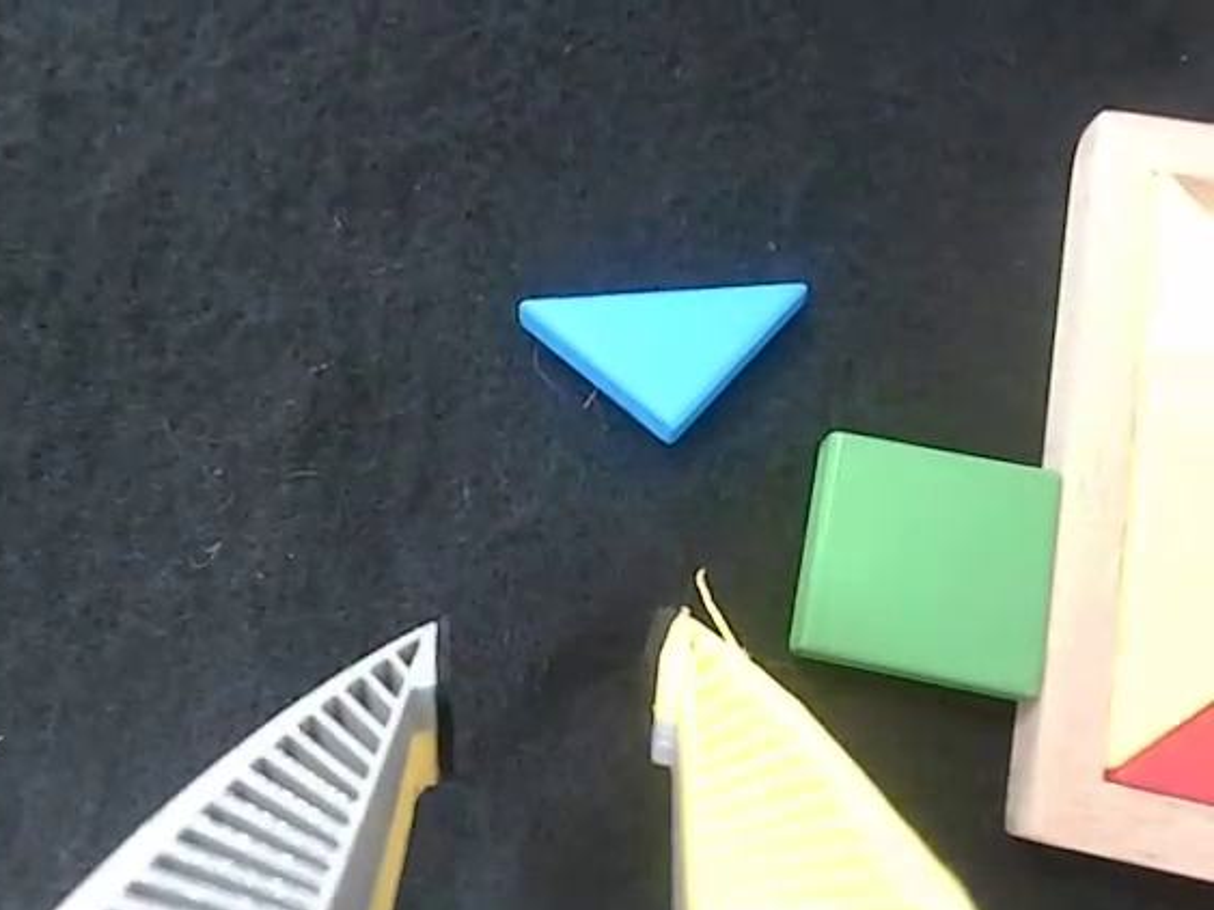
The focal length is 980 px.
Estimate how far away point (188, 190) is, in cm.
18.5
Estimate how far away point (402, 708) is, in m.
0.114
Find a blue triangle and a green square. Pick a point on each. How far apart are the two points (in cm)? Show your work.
Blue triangle: pixel (665, 346), depth ≈ 16.2 cm
Green square: pixel (923, 561), depth ≈ 14.8 cm
Difference in the image plane ≈ 5.0 cm
Depth difference = 16.2 - 14.8 = 1.4 cm
Total distance = sqrt(difference in the image plane^2 + depth difference^2) = sqrt(5.0^2 + 1.4^2) = 5.2 cm
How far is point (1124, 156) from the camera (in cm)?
16.2
